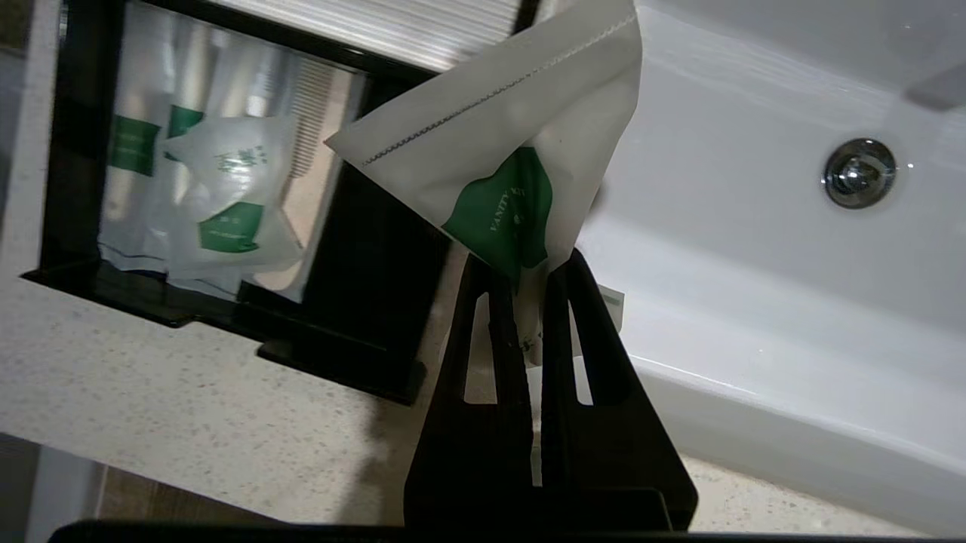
Prompt: Determine whether the green label located at (x=226, y=232) is narrower than 0.07 m. (Y/N)
Response: Y.

Prompt: Report the depth value at the green label located at (x=226, y=232). I need it in metres. Just the number.
Response: 0.248

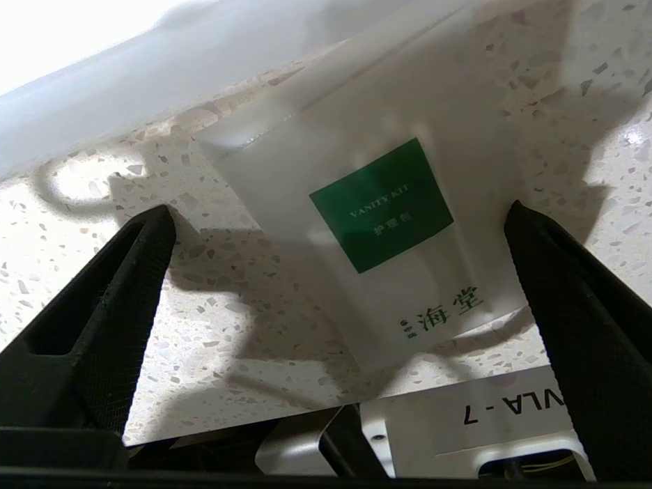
Prompt: Report the depth value at the green label. I need it in metres. Just the number.
Response: 0.121

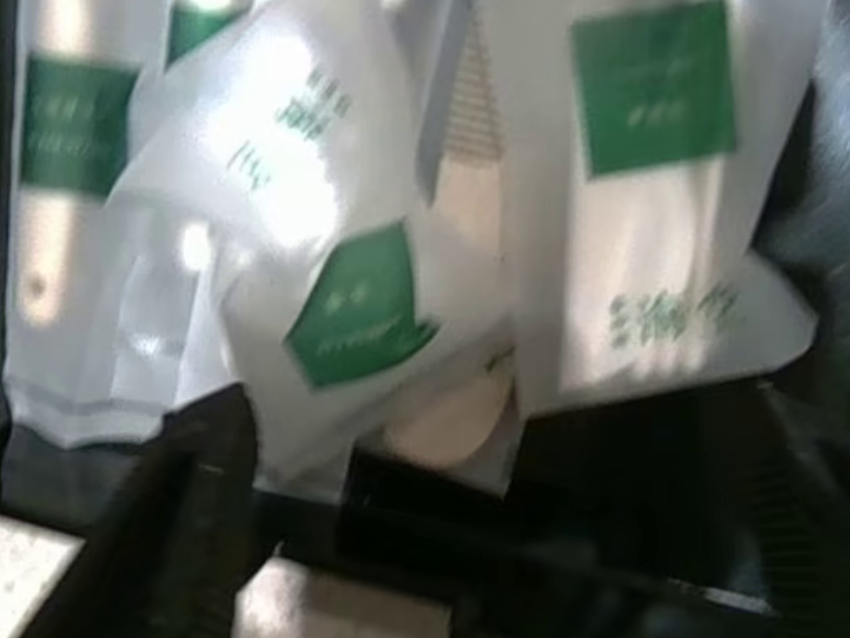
Prompt: Report the depth value at the green label located at (x=653, y=54). I need it in metres. Just the number.
Response: 0.198

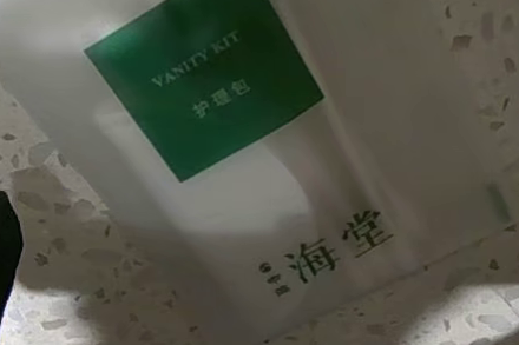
Prompt: Report the depth value at the green label. I need it in metres. Just the number.
Response: 0.128

